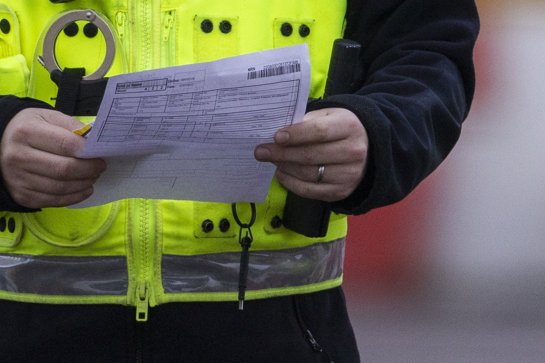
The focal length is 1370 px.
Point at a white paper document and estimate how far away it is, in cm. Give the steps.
Location: (197, 128)
Opposite edges: (73, 206), (309, 83)
Size in the image = sqrt((309 - 73)**2 + (206 - 83)**2) = 266 px
True size ~ 23.3 cm
Distance = focal length * true size / size in the image = 1370 * 23.3 / 266 = 120.0 cm
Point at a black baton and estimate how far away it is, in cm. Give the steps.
Location: (337, 83)
Opposite edges: (302, 234), (350, 40)
Size in the image = sqrt((350 - 302)**2 + (234 - 40)**2) = 200 px
True size ~ 19.7 cm
Distance = focal length * true size / size in the image = 1370 * 19.7 / 200 = 134.9 cm
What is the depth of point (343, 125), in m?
1.24
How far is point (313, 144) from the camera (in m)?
1.23
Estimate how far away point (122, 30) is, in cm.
138.1
